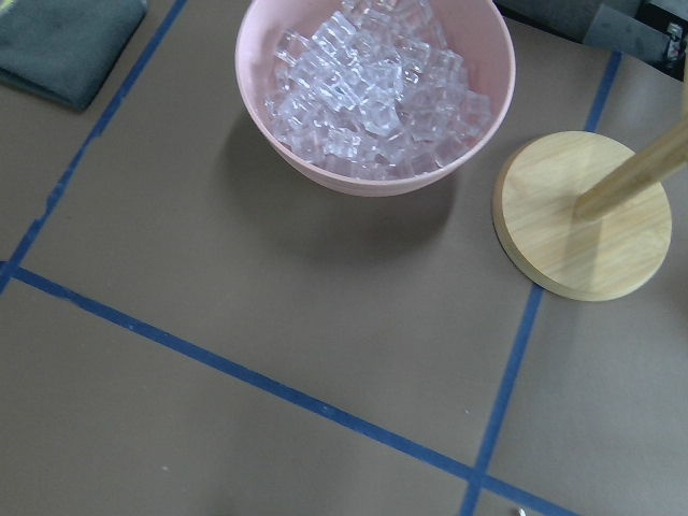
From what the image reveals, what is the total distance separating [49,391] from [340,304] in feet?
0.76

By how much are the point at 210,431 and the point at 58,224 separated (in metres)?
0.21

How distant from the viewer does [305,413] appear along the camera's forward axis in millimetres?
378

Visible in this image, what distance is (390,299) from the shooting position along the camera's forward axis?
0.40 meters

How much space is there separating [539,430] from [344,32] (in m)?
0.35

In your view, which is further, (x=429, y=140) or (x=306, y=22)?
(x=306, y=22)

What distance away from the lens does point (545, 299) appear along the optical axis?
1.340ft

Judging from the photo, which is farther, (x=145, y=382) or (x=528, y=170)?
(x=528, y=170)

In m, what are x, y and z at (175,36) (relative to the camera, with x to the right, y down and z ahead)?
(-0.160, -0.208, 0.469)

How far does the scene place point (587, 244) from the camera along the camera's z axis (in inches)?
16.10

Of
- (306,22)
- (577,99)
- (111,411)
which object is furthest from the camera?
(577,99)

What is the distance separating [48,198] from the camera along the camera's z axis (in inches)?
16.53

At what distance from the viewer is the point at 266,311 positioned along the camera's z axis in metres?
0.40

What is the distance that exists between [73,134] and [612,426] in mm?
507

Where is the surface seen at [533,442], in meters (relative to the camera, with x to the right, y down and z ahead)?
(0.143, 0.141, 0.377)

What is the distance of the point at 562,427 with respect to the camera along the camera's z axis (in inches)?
14.99

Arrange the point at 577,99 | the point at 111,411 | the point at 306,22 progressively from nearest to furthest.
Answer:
the point at 111,411
the point at 306,22
the point at 577,99

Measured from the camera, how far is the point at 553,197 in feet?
1.38

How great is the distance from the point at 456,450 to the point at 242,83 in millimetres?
312

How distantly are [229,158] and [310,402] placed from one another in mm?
218

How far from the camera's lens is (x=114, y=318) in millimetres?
393

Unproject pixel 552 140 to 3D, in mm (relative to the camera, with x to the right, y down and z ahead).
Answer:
(181, -102, 435)

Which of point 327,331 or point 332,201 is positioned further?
point 332,201
